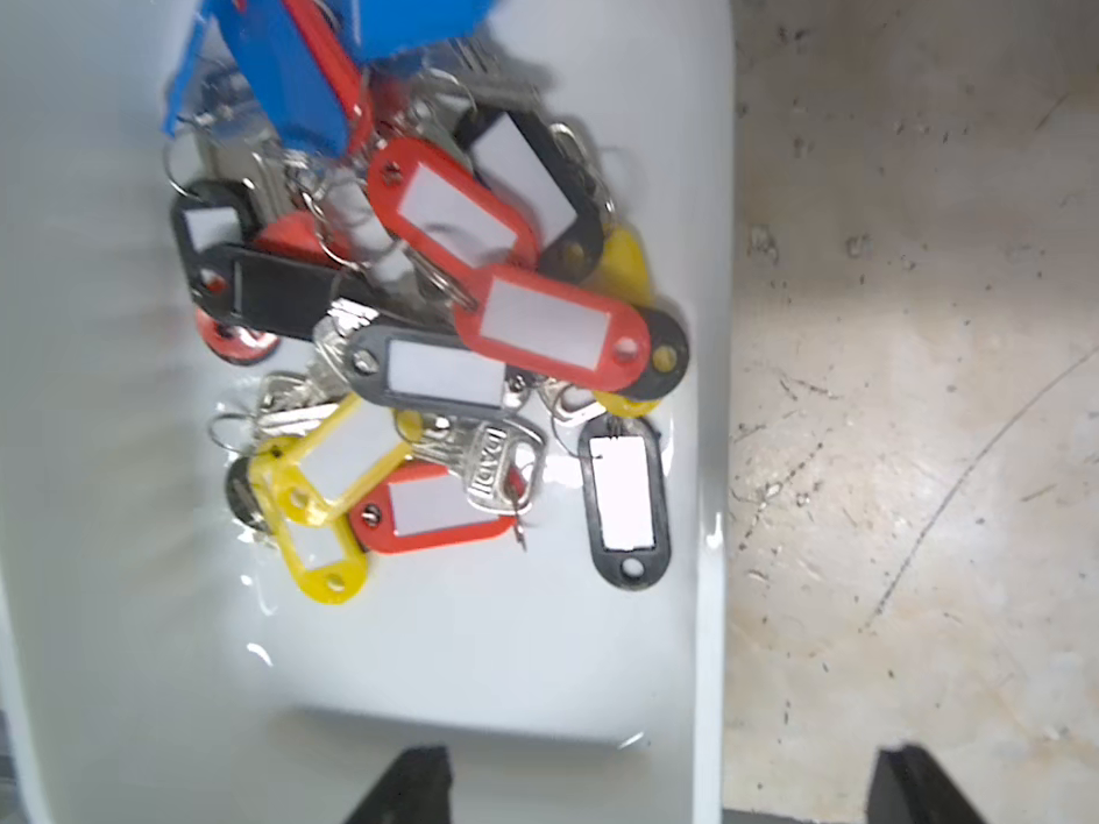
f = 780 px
Question: open gripper how much for the red-tagged key at [435, 205]?
Answer: ~2.2cm

